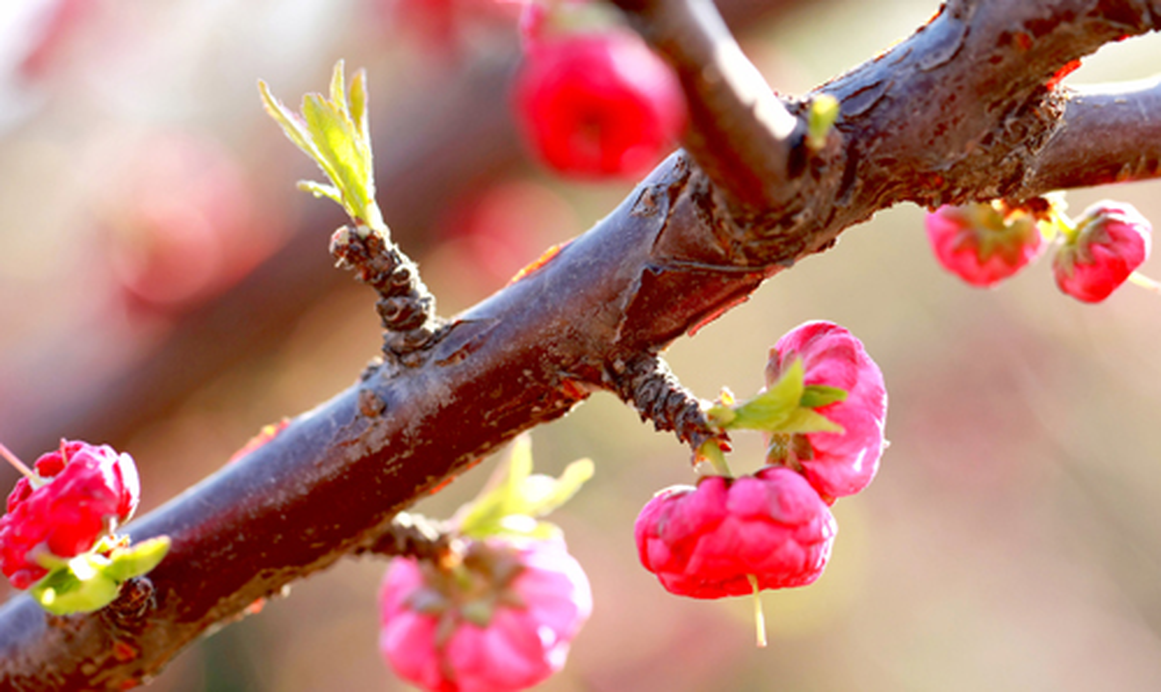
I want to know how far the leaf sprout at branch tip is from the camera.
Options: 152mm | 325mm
152mm
